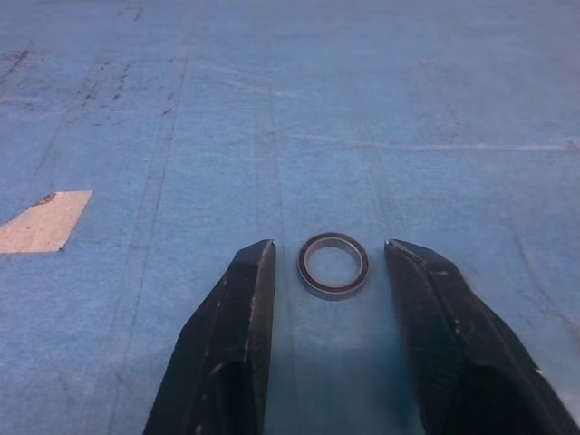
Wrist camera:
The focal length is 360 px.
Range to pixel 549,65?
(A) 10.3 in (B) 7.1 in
B
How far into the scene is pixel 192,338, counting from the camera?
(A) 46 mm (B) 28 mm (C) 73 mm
C
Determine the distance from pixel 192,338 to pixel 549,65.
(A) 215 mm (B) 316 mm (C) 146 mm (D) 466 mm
A
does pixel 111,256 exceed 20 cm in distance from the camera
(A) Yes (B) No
B
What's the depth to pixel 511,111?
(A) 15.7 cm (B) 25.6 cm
A
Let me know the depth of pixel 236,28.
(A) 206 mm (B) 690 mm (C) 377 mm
A
